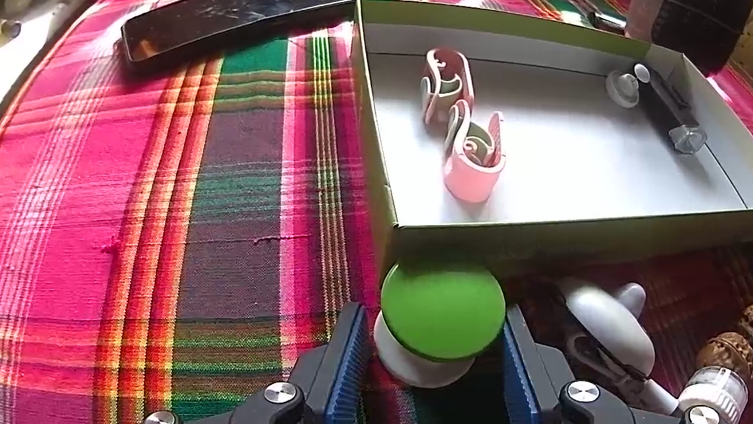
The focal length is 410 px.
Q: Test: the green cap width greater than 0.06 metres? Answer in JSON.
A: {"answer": false}
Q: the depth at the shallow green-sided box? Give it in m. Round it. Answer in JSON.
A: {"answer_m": 0.19}
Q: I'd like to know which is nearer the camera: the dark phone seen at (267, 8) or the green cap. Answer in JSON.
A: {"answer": "green cap"}
